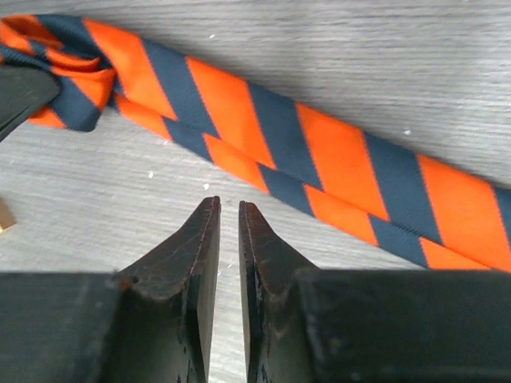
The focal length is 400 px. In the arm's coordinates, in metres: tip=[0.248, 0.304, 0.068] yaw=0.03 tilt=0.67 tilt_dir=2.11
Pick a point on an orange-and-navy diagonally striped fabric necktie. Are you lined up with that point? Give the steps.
Orange-and-navy diagonally striped fabric necktie: pixel (413, 206)
Where the gripper would land if it went straight down: (265, 171)
Offset right in the image ~ 0.069 m
Offset up in the image ~ -0.007 m
Image right, in the arm's axes = (cos(yaw), sin(yaw)) = (cos(0.03), sin(0.03)) = (1.000, 0.030)
Image up, in the arm's axes = (-sin(yaw), cos(yaw)) = (-0.030, 1.000)
Move = offset right * image right + offset up * image up = 0.069 * (1.000, 0.030) + (-0.007) * (-0.030, 1.000) = (0.069, -0.005) m
New position = tip + move = (0.248, 0.304) + (0.069, -0.005) = (0.317, 0.299) m
Distance to move = sqrt(0.069**2 + (-0.005)**2) = 0.069 m
Lined up (within 0.02 m)? 0.069 >= 0.02, so no
